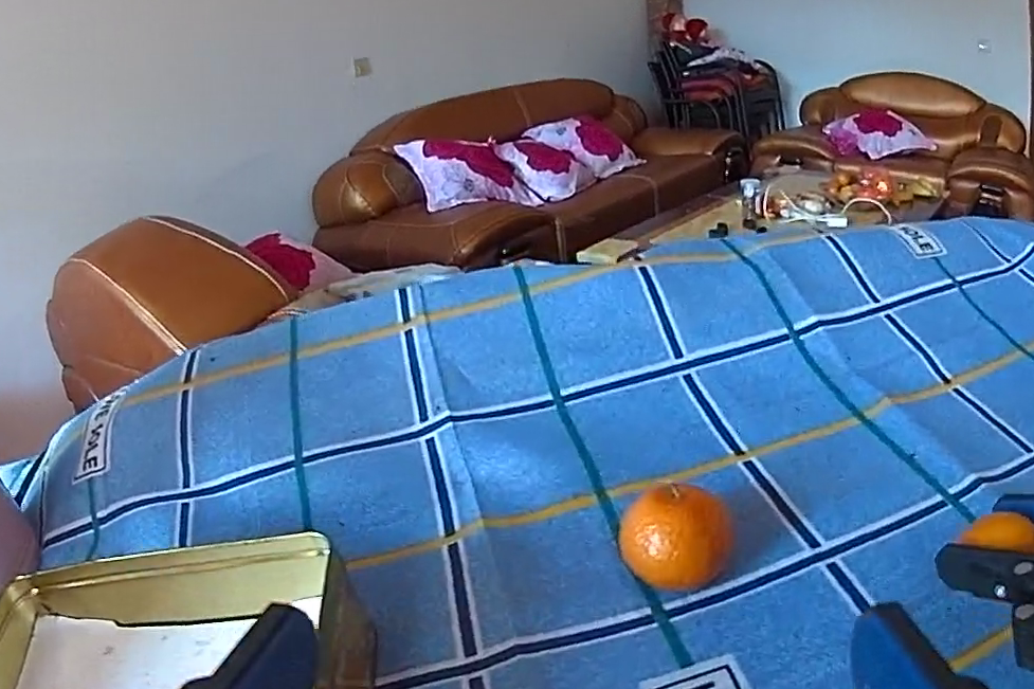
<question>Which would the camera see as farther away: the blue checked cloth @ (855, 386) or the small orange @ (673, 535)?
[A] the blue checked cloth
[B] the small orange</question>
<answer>[A]</answer>
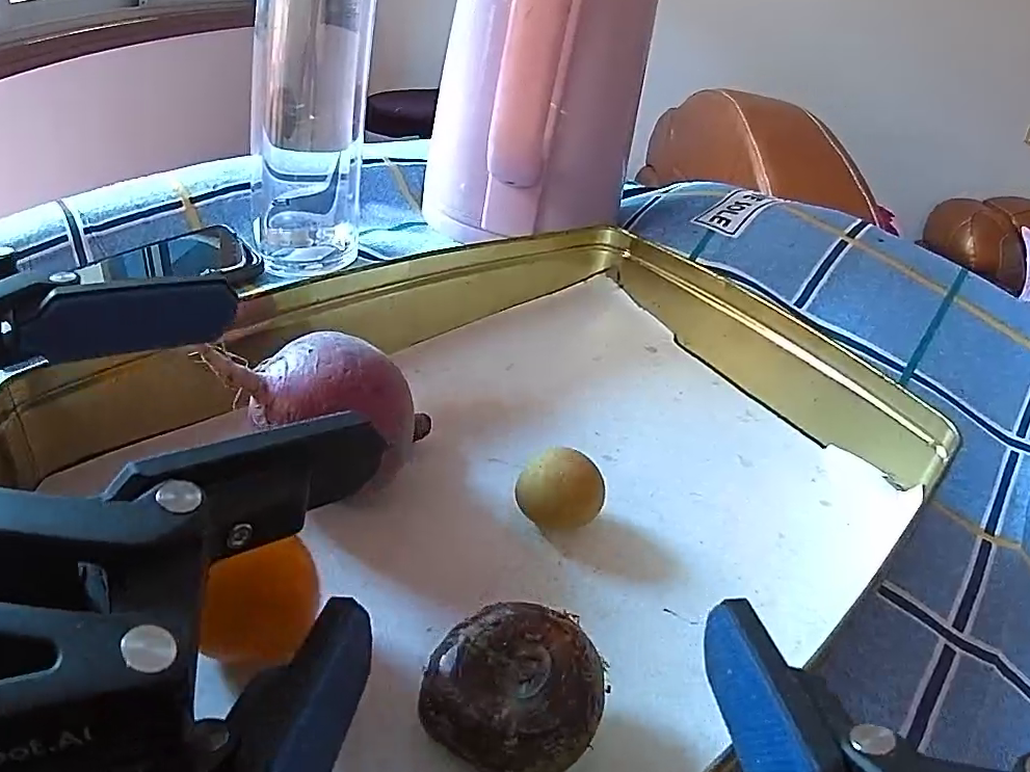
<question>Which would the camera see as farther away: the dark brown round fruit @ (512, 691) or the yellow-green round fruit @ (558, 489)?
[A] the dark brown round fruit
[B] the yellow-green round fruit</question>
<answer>[B]</answer>
